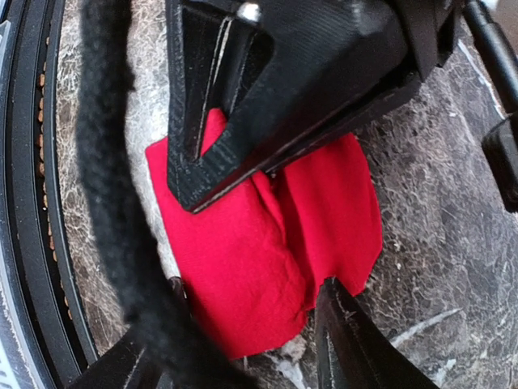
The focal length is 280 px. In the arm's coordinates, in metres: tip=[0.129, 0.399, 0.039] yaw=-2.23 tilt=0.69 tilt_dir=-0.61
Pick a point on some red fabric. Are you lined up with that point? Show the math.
Red fabric: at (256, 254)
Where the gripper would land if lowered vertically: (254, 294)
Error right in the picture ≈ 0.002 m
Error up in the picture ≈ 0.013 m
Picture right, in the arm's axes = (cos(yaw), sin(yaw)) = (cos(-2.23), sin(-2.23)) = (-0.612, -0.790)
Picture up, in the arm's axes = (-sin(yaw), cos(yaw)) = (0.790, -0.612)
Move = error right × picture right + error up × picture up = 0.002 × (-0.612, -0.790) + 0.013 × (0.790, -0.612) = (0.009, -0.010) m
Goal = tip + move = (0.129, 0.399) + (0.009, -0.010) = (0.138, 0.389) m
Distance to move = √(0.009² + (-0.010)²) = 0.013 m
Lined up (within 0.02 m)? 0.013 < 0.02, so yes
